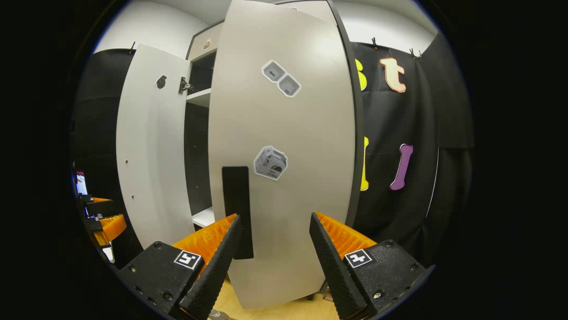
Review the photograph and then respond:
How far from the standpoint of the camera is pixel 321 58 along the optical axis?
0.227 meters

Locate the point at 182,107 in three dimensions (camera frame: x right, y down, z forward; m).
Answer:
(-0.306, -0.184, 0.394)

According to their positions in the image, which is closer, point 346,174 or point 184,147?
point 346,174

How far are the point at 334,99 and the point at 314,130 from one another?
0.251 feet

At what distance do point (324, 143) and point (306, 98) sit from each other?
8.4cm

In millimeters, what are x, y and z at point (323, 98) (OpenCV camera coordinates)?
(66, -111, 237)

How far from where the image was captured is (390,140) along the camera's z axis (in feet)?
2.379

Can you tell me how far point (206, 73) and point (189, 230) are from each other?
2.114ft

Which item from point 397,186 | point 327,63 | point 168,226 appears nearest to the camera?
point 327,63

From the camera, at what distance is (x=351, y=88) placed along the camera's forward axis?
9.79 inches

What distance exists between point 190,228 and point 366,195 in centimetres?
86.1

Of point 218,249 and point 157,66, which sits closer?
point 218,249

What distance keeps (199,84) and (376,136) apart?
0.858 meters

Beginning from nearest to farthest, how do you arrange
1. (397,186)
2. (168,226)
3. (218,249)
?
(218,249)
(168,226)
(397,186)

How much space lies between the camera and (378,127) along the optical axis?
73.3 centimetres

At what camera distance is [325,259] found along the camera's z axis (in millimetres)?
90

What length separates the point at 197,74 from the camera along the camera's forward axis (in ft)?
1.357

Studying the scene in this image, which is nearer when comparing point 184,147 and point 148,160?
point 148,160

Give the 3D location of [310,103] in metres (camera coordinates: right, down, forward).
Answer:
(0.043, -0.099, 0.231)

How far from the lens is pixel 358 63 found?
69.2cm

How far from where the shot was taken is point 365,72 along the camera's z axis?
0.694 meters

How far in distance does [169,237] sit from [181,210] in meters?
0.117

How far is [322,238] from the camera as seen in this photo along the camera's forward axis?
10.7cm
